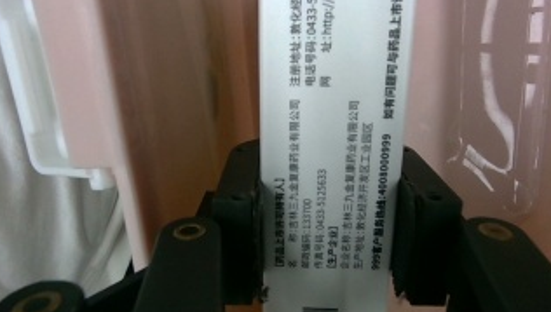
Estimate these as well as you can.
Q: At what distance from the camera does point (79,227) appear? Tell me briefly.
A: Roughly 23.4 centimeters.
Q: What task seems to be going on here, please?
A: The gripper seems to be picking up an item from a pinkish plastic container or placing it there.
Q: How far off is point (503,49) from the printed carton at (335,112)? Tell me briefly.
A: It comes to 14.2 centimeters.
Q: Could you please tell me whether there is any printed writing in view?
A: Yes, there is printed Chinese text in view.
Q: Which is closer to where the photo was taken from, point (126,94) or point (23,152)? Tell me briefly.
A: It's point (126,94).
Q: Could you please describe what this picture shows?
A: A black two-fingered gripper holds a white box printed with Chinese text, with a pinkish plastic container and some pale fabric behind it.
